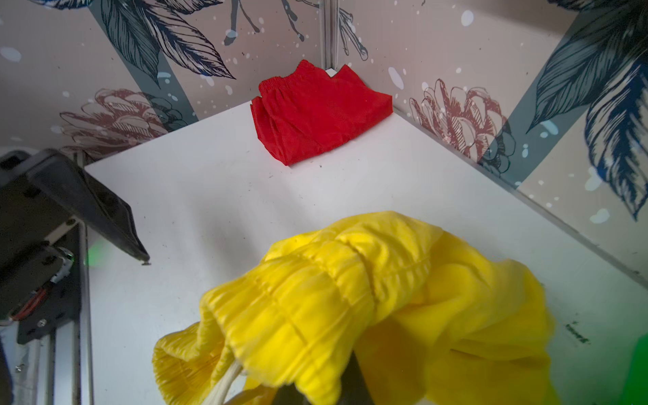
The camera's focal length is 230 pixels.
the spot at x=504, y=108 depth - 43 cm.
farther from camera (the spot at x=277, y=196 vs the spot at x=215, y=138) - The spot at x=215, y=138.
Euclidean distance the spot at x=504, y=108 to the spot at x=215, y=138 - 63 cm.
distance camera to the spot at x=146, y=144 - 56 cm.
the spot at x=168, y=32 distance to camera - 51 cm.
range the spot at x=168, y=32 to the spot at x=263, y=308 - 68 cm.
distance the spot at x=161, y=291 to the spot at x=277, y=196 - 24 cm.
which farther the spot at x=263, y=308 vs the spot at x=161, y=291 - The spot at x=161, y=291.
